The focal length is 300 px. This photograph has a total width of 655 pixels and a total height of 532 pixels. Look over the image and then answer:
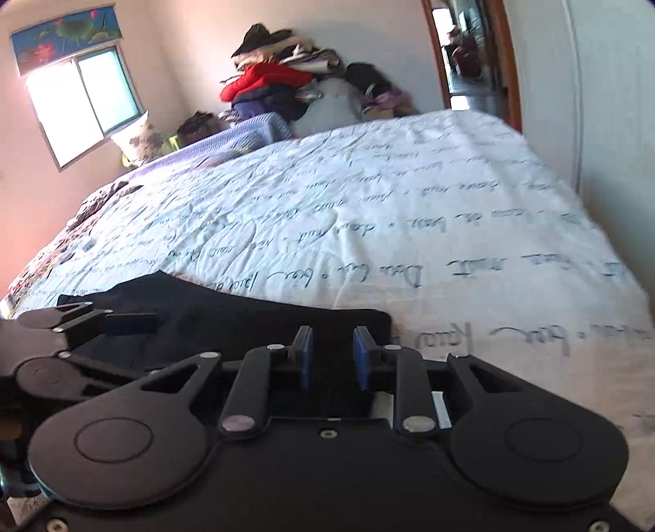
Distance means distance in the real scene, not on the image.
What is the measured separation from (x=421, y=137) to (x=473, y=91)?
3.69 meters

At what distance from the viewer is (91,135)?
190.6 cm

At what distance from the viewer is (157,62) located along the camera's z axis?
236.7 cm

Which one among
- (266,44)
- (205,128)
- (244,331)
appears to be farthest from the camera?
(205,128)

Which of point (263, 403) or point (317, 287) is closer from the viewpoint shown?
point (263, 403)

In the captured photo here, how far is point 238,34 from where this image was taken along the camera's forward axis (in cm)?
212.2

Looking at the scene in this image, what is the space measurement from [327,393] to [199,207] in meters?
0.48

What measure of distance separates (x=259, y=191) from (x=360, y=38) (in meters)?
2.28

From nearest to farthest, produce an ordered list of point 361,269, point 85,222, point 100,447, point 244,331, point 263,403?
1. point 100,447
2. point 263,403
3. point 244,331
4. point 361,269
5. point 85,222

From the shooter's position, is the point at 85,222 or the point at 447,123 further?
the point at 85,222

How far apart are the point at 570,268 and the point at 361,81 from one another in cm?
234.0

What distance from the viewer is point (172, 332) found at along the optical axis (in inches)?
9.09

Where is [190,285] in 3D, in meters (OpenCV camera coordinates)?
(-0.145, 0.021, 0.292)

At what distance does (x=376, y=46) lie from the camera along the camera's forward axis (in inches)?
77.69

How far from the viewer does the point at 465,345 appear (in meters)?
0.16

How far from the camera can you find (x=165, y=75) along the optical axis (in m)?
2.49

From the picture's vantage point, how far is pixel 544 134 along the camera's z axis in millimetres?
888

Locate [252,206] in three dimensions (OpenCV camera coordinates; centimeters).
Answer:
(-11.8, -8.8, 44.4)

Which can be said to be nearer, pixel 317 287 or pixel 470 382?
pixel 470 382

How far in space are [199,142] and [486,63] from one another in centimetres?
384.9

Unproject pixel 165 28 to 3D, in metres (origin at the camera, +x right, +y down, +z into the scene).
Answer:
(-1.769, -2.533, 2.149)

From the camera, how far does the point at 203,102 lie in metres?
2.70

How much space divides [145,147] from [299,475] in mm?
2894
